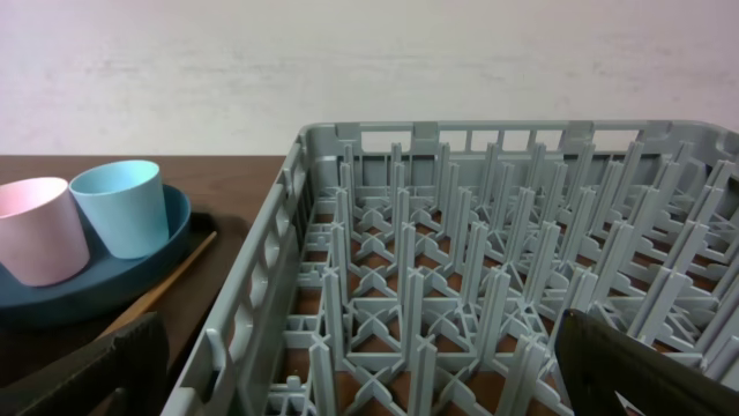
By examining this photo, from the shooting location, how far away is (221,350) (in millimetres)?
179

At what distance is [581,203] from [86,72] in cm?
70.5

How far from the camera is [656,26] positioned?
1.656ft

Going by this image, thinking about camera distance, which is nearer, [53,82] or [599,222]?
[599,222]

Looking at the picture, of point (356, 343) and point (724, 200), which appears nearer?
point (356, 343)

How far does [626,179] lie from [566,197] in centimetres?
6.7

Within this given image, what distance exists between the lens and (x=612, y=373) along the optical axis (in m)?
0.072

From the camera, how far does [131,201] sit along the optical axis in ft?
1.130

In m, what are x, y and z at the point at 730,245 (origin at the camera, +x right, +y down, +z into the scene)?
(0.359, 0.039, 0.366)

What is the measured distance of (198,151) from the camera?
63.4 centimetres

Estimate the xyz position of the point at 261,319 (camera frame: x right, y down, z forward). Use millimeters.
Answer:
(-67, 73, 240)

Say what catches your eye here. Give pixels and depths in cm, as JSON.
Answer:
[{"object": "chopstick", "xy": [162, 283], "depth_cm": 34.7}]

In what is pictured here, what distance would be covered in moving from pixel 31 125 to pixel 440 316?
74.0cm

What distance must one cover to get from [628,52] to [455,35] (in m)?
0.245

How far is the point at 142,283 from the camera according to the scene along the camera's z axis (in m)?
0.329

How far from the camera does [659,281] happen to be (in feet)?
0.806

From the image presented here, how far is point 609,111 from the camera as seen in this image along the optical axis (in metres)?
0.560

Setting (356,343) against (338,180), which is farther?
(338,180)
